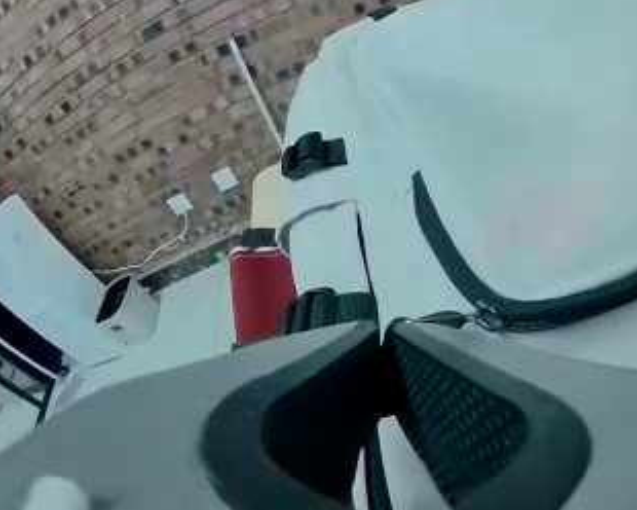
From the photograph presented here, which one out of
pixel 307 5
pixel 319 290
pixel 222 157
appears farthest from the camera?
pixel 222 157

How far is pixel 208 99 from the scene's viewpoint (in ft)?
3.59

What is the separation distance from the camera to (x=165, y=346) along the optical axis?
4.741ft

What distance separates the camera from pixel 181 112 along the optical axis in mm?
1110

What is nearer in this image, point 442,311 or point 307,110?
point 442,311

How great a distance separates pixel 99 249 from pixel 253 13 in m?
1.36

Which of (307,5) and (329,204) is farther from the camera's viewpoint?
(307,5)

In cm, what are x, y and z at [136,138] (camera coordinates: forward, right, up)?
(115.3, -76.0, 43.1)

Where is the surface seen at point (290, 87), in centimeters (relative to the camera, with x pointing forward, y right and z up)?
(110.5, -12.8, 64.6)

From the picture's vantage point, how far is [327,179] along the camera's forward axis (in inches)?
8.07

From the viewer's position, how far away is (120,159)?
3.940 feet

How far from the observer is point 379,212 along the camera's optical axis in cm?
17.6

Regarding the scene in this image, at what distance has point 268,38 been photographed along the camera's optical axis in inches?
37.86

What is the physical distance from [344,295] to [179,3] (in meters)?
1.21

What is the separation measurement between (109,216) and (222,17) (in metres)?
1.04

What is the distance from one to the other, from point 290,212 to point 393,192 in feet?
0.25

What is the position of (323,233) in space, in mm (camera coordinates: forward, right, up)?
(196, 3, 13)

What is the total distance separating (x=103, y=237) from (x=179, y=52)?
987mm

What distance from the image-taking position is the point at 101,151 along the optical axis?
1.16 m

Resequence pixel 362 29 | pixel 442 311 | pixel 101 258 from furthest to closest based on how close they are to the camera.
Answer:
1. pixel 101 258
2. pixel 362 29
3. pixel 442 311

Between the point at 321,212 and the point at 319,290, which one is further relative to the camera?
the point at 321,212

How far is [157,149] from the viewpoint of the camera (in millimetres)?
1199

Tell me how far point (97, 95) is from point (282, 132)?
761 mm
